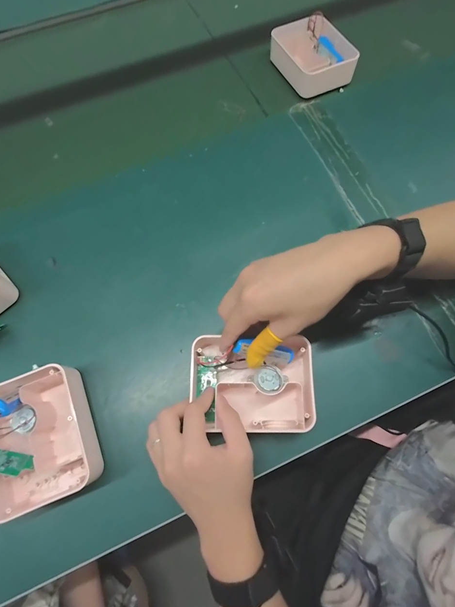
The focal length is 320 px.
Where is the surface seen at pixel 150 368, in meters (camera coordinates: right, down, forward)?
(-0.091, 0.078, 0.383)

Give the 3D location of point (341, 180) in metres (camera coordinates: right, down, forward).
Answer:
(0.162, -0.174, 0.455)

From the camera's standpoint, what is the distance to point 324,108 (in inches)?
19.56

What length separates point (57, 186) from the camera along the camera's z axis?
0.47m

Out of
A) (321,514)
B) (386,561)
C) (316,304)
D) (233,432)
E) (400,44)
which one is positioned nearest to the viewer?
(316,304)

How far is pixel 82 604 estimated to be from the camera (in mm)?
605

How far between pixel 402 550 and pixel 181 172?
532 mm

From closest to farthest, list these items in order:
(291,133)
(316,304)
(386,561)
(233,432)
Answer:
(316,304) → (233,432) → (386,561) → (291,133)

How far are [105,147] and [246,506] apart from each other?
507 mm

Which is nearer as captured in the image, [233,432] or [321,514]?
[233,432]

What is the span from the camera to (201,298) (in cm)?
40.6

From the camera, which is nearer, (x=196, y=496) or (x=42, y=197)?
(x=196, y=496)

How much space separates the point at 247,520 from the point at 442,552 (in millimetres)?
186

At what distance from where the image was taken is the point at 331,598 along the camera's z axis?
0.36 meters

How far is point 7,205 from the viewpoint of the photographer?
0.46 m

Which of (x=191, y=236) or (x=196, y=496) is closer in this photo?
(x=196, y=496)

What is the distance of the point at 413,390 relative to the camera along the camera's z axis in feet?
1.19

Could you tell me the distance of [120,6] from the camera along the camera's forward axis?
60.7 centimetres

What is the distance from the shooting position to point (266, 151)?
0.48 m

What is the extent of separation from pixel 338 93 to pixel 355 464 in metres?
0.57

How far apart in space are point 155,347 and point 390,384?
0.28 m

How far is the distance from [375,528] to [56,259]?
20.09 inches

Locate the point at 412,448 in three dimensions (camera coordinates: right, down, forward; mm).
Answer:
(218, 171, 373)
